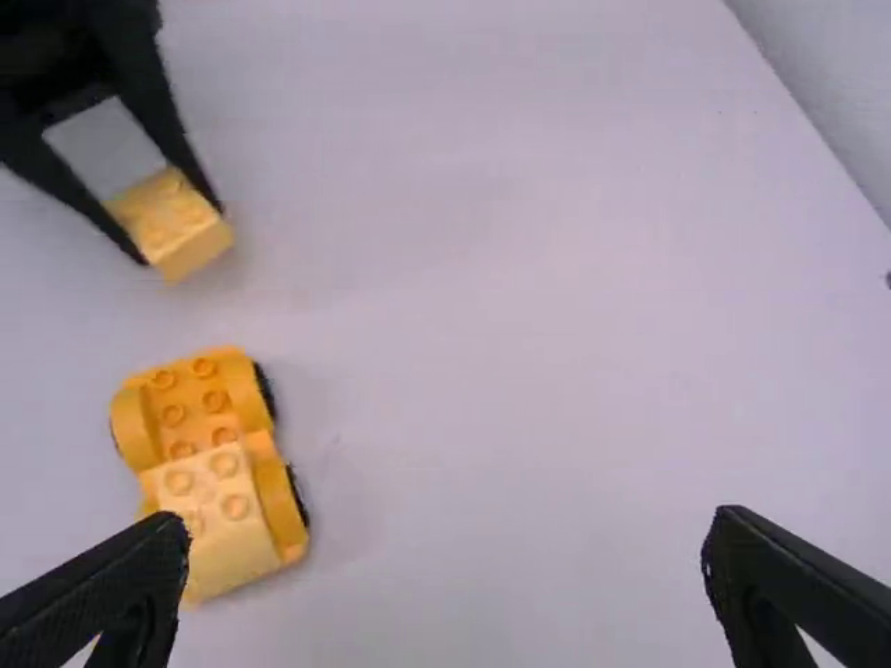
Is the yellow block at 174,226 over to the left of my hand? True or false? True.
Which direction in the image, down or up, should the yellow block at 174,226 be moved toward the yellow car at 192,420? Down.
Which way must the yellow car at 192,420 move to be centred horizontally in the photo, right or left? Right.
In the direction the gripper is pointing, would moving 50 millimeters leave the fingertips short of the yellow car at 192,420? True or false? True.
